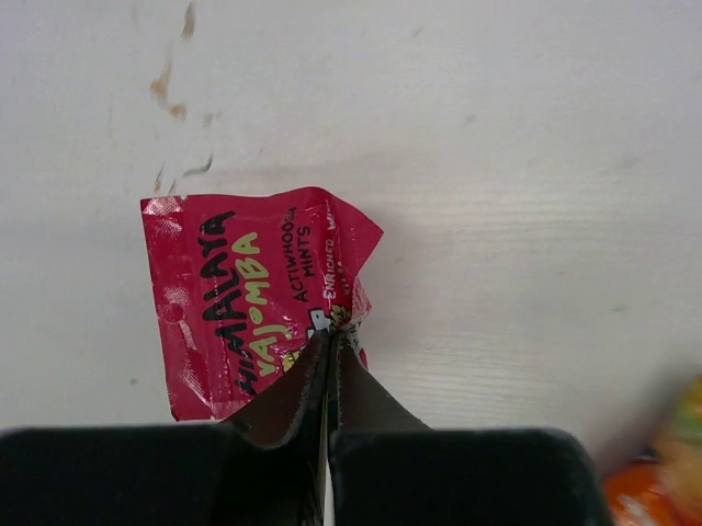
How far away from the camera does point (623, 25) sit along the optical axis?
18.5 centimetres

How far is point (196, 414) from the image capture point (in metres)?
0.148

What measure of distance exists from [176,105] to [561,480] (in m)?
0.213

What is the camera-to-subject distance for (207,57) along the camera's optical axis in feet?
0.638

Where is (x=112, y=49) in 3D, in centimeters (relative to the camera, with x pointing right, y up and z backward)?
(-11.4, 10.1, -19.6)

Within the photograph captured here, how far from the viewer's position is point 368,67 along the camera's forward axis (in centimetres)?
19.2

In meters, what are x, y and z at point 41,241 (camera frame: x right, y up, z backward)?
(-0.154, 0.012, -0.205)

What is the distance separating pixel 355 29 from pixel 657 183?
0.152 meters

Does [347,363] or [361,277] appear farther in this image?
[361,277]

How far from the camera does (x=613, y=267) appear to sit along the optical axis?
0.636 ft

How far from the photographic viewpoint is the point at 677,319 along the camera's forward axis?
7.65 inches

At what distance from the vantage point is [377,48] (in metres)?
0.191

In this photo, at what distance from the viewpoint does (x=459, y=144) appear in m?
0.193

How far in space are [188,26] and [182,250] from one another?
11.6 centimetres

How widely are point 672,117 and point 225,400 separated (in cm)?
22.0

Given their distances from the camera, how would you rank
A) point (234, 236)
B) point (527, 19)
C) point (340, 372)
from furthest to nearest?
point (527, 19), point (234, 236), point (340, 372)

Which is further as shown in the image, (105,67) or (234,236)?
(105,67)

